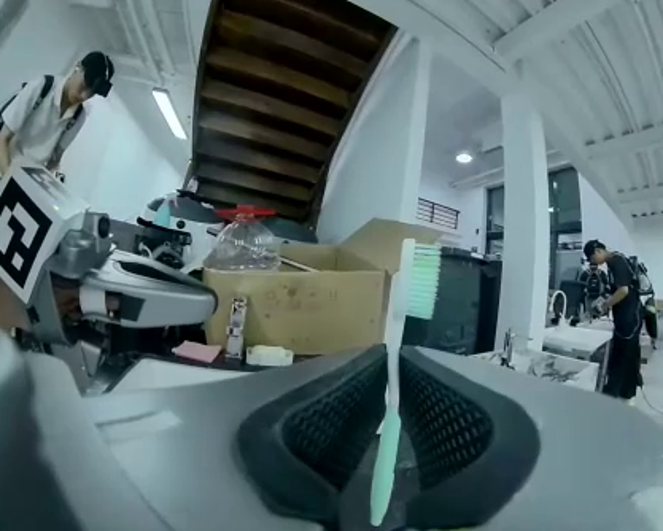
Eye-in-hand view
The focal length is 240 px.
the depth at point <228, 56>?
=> 133.6 centimetres
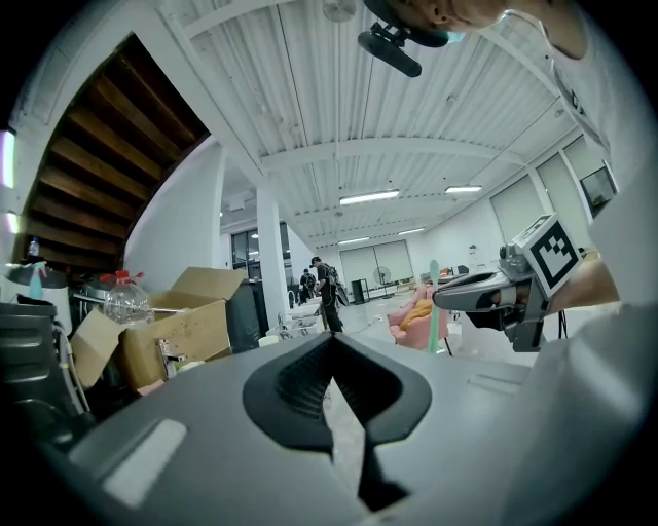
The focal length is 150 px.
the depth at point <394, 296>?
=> 465.0 centimetres
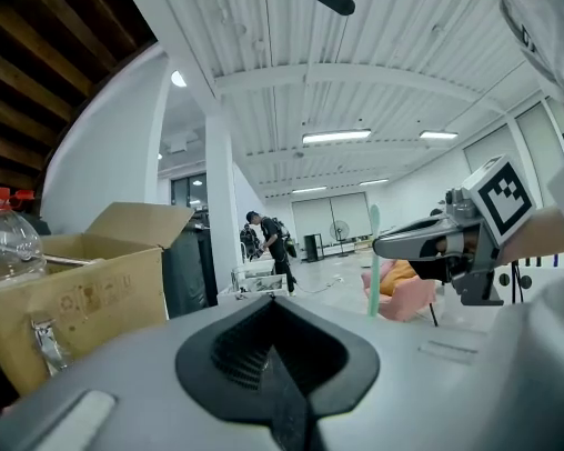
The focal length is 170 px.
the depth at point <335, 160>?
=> 372.7 centimetres
